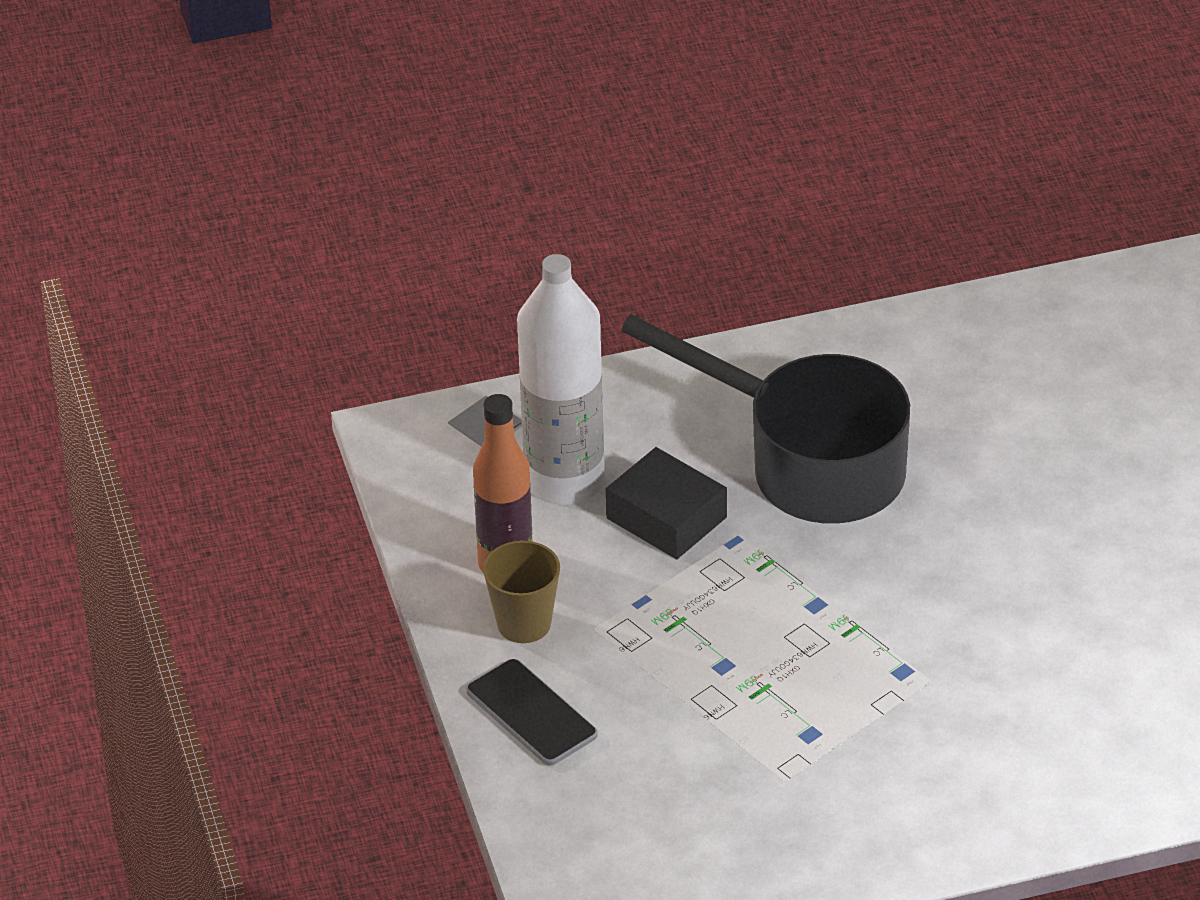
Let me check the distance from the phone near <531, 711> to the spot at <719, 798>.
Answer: 0.23 metres
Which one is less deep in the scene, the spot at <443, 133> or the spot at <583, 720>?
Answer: The closer one is the spot at <583, 720>.
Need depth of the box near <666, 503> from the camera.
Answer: Roughly 5.37 metres from the viewpoint.
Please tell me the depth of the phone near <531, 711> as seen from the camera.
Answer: Estimated at 5.21 metres.
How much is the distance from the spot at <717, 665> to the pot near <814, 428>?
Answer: Close to 0.37 metres.
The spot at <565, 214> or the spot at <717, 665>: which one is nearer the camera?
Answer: The spot at <717, 665> is closest.
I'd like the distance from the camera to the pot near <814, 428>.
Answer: Close to 5.51 metres.
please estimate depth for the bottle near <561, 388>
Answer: About 5.32 metres from the camera.
